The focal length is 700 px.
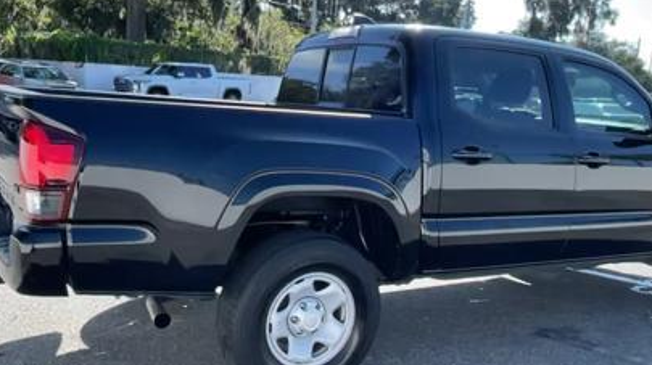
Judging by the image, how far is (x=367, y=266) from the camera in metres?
3.64

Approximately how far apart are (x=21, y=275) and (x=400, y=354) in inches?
86.5

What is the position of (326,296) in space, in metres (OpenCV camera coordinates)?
(0.00, 0.59, 3.60)

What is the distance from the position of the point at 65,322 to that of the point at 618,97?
4004 mm

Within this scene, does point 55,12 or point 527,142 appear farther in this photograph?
point 55,12

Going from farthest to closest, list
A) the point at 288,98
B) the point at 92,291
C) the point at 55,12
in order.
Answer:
1. the point at 55,12
2. the point at 288,98
3. the point at 92,291

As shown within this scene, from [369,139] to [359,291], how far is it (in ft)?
2.63

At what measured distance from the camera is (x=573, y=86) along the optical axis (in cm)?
452

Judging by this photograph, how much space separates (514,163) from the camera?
4092 mm

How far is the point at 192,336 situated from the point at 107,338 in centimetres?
50

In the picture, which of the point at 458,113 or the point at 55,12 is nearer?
the point at 458,113

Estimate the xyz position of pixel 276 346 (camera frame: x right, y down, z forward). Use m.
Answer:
(-0.25, 0.82, 3.48)

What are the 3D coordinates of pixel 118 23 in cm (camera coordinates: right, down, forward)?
(-1024, -787, 3518)

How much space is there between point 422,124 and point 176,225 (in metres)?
1.44

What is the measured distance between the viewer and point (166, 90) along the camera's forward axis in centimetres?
2399

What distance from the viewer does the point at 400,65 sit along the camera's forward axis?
157 inches

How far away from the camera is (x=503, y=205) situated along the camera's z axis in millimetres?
4111

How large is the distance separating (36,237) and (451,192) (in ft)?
6.96

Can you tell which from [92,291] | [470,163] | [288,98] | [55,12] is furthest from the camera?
[55,12]

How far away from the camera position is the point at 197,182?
3.16 metres

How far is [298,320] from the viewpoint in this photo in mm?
3541

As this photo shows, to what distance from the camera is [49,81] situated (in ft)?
71.1

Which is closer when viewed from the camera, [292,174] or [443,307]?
[292,174]
